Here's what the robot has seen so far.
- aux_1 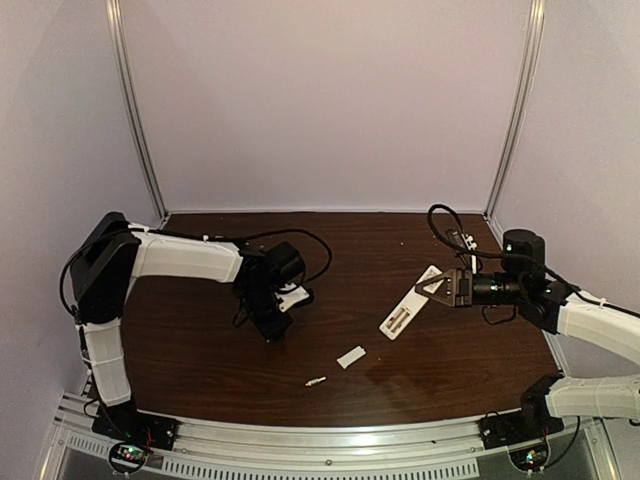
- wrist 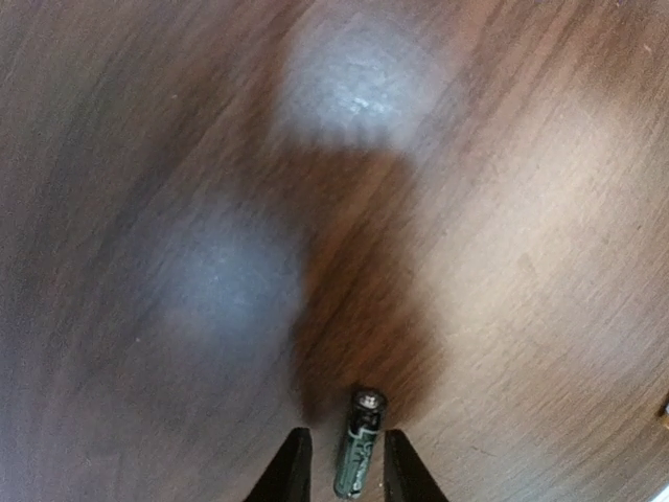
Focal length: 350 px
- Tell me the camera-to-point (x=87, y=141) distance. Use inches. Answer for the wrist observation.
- 3.0 in
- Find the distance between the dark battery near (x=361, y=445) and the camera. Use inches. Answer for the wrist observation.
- 3.6 in
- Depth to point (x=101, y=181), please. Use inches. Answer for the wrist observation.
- 3.1 in
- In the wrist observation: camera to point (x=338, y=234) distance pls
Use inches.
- 3.3 in
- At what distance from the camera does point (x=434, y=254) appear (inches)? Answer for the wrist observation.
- 3.3 in
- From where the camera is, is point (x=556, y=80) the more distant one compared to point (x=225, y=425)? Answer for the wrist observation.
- No
